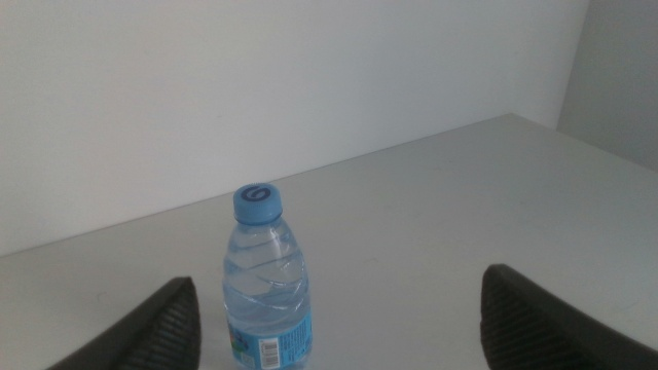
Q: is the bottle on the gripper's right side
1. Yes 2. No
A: 2
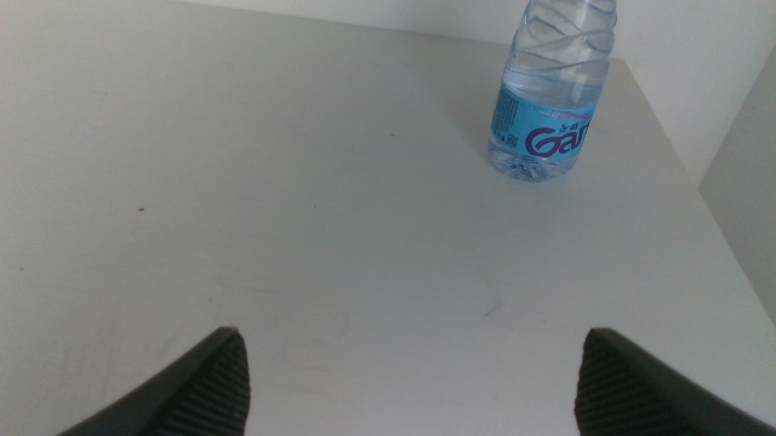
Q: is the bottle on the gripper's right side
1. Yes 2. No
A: 1
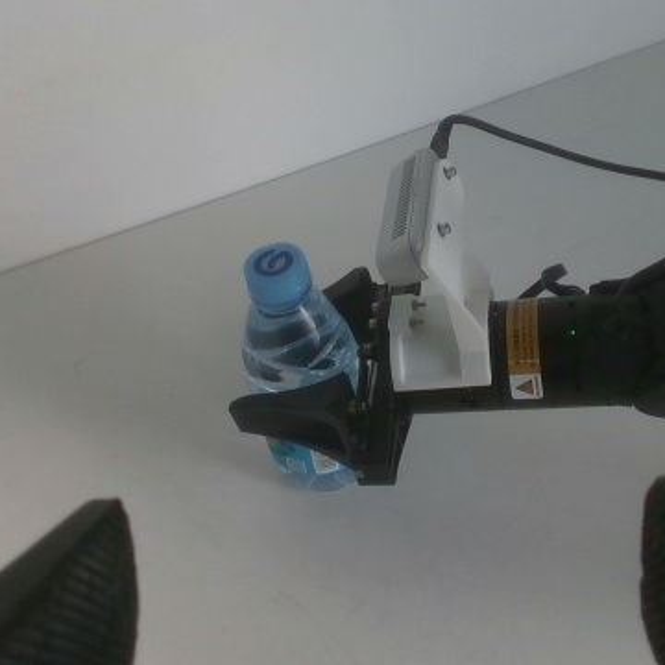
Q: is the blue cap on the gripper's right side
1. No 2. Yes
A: 1
